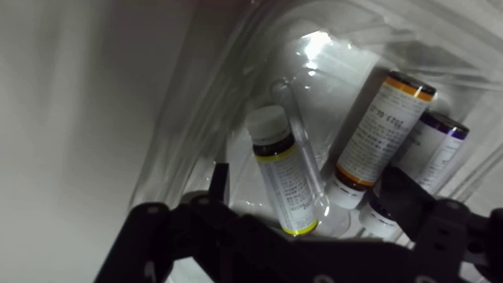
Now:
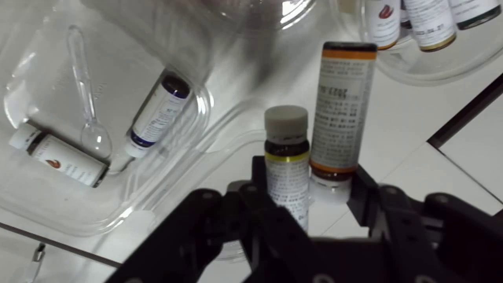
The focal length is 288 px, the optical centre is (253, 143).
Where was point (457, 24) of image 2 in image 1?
out of view
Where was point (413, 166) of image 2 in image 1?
out of view
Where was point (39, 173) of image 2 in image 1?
hidden
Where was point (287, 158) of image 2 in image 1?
moved
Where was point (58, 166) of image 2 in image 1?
hidden
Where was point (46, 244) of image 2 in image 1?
out of view
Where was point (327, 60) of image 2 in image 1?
moved
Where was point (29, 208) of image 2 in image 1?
out of view
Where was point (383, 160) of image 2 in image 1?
out of view
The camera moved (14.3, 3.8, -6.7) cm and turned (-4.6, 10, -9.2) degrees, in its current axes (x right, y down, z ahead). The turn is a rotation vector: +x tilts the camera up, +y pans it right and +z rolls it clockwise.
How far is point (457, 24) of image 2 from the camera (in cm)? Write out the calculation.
In image 1: out of view, so can't triangulate
Depth ~ 19.2 cm
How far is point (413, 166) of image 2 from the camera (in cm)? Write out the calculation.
In image 1: out of view, so can't triangulate
Depth ~ 32.1 cm
